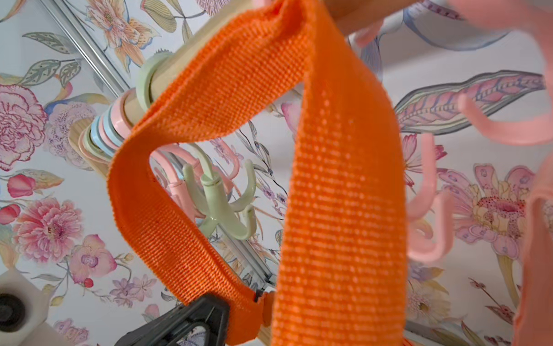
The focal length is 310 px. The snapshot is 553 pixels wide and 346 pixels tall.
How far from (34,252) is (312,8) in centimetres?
81.7

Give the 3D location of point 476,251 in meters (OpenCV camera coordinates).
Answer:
(0.256, 0.093, 0.362)

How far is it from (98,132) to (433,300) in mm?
518

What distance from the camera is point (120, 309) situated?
2.496 feet

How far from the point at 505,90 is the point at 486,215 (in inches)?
5.62

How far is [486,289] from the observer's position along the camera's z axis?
1.279 feet

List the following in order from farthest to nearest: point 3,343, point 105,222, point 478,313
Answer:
1. point 105,222
2. point 478,313
3. point 3,343

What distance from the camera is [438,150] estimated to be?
31.7 centimetres

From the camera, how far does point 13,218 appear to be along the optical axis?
666 mm

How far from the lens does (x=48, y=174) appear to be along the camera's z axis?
2.291ft

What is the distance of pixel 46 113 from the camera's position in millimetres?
702

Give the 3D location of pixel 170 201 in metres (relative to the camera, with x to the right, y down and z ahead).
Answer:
(-0.050, 0.013, 0.152)

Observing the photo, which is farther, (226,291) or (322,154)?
(226,291)

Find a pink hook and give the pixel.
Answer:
(426, 218)

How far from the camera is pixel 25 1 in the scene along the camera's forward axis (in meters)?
0.692

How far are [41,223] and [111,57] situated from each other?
36.0cm

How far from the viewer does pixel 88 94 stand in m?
0.743
